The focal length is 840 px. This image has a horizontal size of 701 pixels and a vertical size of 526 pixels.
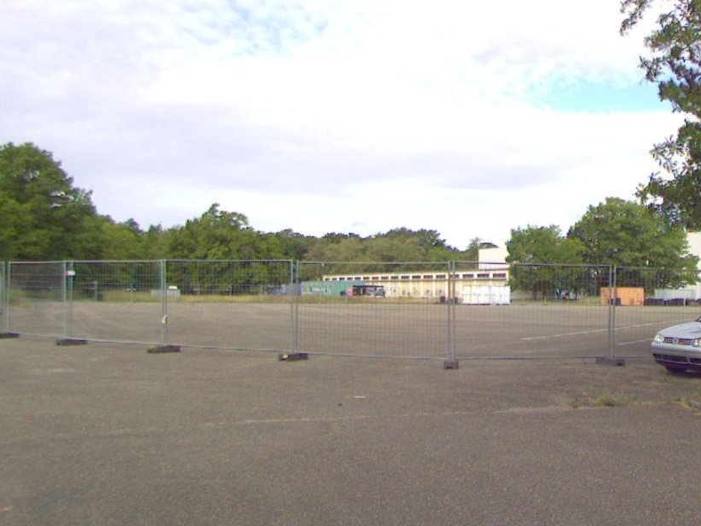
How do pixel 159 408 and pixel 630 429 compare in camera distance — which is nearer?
pixel 630 429

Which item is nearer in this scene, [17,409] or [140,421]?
[140,421]

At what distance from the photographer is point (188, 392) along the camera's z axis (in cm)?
1188

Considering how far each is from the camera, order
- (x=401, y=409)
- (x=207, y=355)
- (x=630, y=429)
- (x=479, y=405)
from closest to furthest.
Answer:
1. (x=630, y=429)
2. (x=401, y=409)
3. (x=479, y=405)
4. (x=207, y=355)

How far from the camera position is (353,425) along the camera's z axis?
9041 mm

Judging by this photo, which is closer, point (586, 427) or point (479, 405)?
point (586, 427)

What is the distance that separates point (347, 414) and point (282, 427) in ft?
3.90

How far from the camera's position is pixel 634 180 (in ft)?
42.8

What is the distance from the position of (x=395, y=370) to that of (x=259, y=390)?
128 inches

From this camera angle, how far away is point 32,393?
11.8 metres

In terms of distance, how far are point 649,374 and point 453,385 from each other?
3948 millimetres

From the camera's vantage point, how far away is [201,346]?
19863 mm

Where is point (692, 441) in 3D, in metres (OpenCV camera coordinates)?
(3.43, 1.73, 8.05)

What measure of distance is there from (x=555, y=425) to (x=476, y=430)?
2.93 feet

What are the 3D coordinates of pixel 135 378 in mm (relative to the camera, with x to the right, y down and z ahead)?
(-3226, 1713, 13626)

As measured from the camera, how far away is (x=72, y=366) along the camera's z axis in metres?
15.4

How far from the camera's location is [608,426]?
892 cm

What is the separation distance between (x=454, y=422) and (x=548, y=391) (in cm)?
333

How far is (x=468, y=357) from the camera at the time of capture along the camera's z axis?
16.8 m

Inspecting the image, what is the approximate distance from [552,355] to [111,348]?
9497mm

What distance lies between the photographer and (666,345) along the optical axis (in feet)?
47.1

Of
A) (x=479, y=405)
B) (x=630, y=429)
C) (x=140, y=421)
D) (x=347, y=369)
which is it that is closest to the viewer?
(x=630, y=429)

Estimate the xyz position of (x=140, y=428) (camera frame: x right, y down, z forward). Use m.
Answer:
(-2.10, 1.64, 9.06)
